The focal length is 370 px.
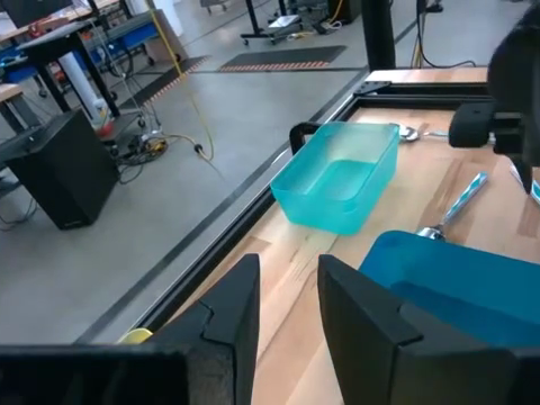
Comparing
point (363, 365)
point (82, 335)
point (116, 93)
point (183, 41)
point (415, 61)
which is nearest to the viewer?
point (363, 365)

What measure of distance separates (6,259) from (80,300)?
0.896m

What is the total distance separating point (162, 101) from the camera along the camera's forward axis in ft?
12.449

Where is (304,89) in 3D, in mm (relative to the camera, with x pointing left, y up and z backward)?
(-287, 957, -3108)

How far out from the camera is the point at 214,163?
2524 mm

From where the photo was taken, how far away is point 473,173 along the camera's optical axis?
1.683 ft

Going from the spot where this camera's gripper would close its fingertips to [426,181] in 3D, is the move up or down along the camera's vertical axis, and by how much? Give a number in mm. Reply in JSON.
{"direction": "up", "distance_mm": 50}

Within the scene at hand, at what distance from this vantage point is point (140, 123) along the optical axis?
10.946 feet

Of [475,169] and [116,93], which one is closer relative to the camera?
[475,169]

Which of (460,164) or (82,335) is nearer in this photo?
(460,164)

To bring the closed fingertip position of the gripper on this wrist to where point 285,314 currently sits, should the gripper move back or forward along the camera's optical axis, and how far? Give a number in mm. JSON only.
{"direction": "forward", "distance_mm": 303}

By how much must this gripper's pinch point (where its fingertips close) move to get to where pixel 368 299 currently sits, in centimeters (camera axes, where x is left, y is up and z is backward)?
(-1.4, 0.0, 3.4)

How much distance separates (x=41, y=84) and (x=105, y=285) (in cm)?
233.8

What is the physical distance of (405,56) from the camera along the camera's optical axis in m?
2.839

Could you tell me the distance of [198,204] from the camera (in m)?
2.186

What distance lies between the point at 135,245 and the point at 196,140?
1.154m

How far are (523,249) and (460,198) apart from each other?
9.6cm

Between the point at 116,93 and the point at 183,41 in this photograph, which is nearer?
the point at 116,93

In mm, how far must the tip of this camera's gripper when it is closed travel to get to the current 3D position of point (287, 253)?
378

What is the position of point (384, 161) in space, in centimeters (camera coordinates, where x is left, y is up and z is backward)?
(-15.4, 5.5, -49.9)

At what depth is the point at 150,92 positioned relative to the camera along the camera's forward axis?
13.291 feet

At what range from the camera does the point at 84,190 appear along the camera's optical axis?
2.283 m

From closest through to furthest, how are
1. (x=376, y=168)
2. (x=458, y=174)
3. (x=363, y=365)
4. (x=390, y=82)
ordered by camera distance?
(x=363, y=365) → (x=376, y=168) → (x=458, y=174) → (x=390, y=82)

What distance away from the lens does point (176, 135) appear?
305.0 cm

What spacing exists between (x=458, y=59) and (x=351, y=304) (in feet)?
10.580

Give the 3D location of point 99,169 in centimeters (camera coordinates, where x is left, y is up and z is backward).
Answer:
(118.8, 23.1, -248.9)

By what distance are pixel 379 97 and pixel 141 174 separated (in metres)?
2.278
